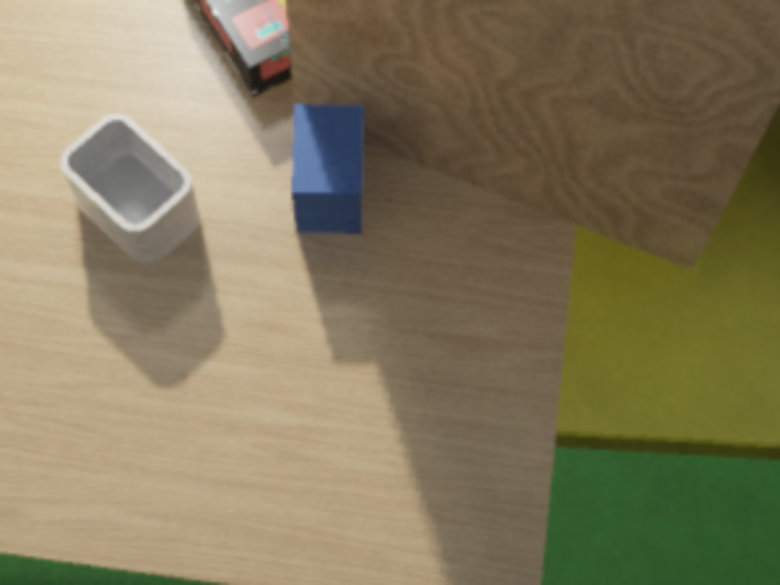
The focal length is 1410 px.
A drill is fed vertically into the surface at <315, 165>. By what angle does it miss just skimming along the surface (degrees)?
90

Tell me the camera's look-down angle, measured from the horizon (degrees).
67

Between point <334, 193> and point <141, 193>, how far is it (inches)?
5.5

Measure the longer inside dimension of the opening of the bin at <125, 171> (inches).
2.7

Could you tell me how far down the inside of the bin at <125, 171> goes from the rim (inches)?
1.9

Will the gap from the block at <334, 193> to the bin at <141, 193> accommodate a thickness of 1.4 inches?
Yes

